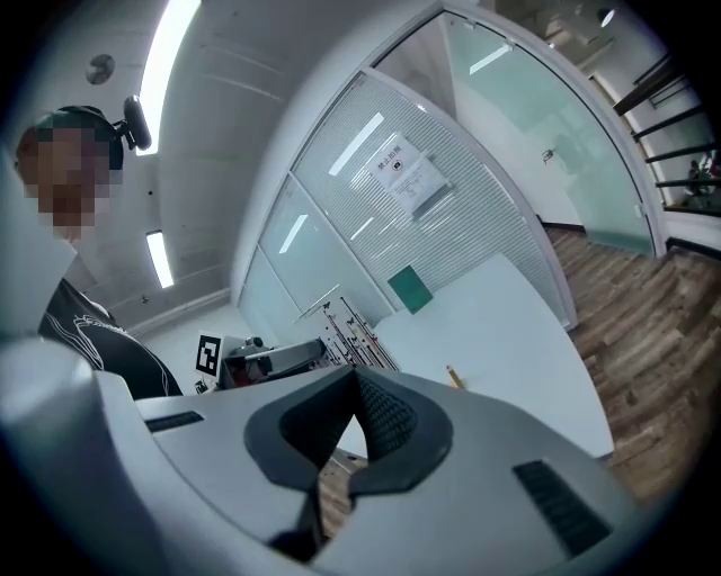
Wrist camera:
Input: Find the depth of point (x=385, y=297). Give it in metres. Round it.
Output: 1.3 meters.
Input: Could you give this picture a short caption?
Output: Gripper over a white office table
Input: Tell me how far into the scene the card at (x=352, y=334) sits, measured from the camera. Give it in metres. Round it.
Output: 0.2 meters.
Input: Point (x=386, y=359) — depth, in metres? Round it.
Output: 0.2 meters.
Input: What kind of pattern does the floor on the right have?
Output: Brown wood-plank grain
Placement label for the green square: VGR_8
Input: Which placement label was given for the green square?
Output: The green square's placement label is VGR_8.
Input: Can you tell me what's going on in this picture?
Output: A grey and black gripper points toward a white table with an orange stick-like item and a green square on it, beside glass partitions, while a person in a dark top stands at the left.
